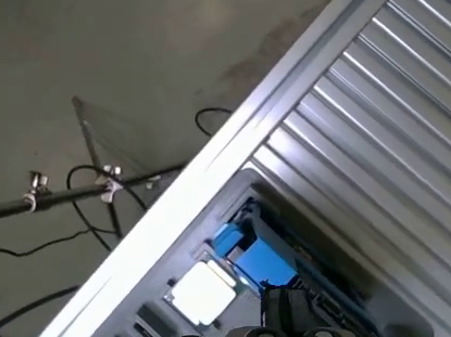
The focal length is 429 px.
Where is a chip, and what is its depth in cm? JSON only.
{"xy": [202, 295], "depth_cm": 34.8}
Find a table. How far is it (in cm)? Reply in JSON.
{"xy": [425, 128], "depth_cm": 36.9}
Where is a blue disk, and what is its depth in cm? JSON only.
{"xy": [258, 259], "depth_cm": 21.1}
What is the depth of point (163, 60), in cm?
124.0
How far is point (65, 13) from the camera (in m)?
1.264
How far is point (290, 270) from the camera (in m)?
0.210
